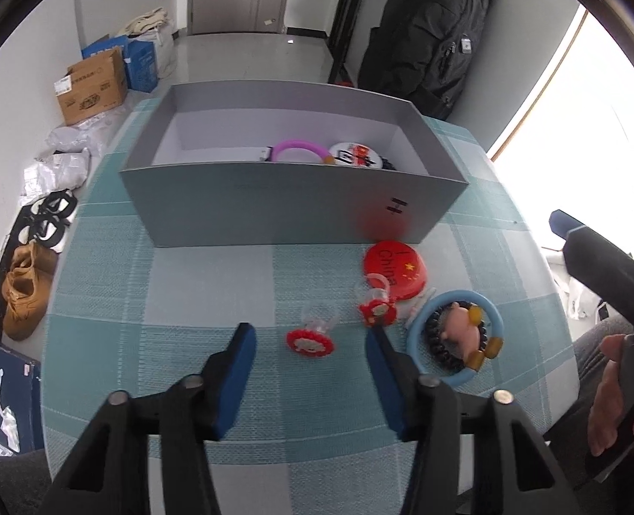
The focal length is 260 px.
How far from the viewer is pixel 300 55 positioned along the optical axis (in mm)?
1379

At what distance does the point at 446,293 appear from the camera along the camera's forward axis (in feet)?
0.453

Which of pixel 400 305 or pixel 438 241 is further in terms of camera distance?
pixel 438 241

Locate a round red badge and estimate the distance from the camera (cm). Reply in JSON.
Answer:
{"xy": [397, 270], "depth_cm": 15.7}

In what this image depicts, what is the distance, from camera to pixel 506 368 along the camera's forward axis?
0.142 m

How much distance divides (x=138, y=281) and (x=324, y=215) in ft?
0.367

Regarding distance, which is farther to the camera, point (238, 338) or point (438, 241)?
point (438, 241)

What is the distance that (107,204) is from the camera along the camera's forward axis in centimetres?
14.2

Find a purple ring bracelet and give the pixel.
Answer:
(298, 149)

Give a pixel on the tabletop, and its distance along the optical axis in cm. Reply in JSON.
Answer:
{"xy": [108, 359], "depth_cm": 9.9}

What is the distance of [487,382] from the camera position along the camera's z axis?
0.443 feet

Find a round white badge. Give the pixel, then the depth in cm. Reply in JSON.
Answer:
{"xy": [354, 156], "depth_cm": 19.2}

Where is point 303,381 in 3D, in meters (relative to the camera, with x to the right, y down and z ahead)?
(-0.006, 0.061, 0.120)

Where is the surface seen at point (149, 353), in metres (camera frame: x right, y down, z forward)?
(-0.085, 0.049, 0.108)

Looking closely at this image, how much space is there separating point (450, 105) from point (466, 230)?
1.175 feet

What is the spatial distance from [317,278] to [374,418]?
0.085 metres

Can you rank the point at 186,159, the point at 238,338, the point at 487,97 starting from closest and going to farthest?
the point at 238,338 → the point at 186,159 → the point at 487,97

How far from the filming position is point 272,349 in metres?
0.125

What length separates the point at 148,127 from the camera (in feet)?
0.356

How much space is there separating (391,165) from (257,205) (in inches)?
5.24

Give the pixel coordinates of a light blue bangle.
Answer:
[454,335]

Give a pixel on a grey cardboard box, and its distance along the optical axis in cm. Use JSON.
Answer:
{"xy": [291, 214], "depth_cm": 13.4}

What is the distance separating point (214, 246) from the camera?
14.6 cm
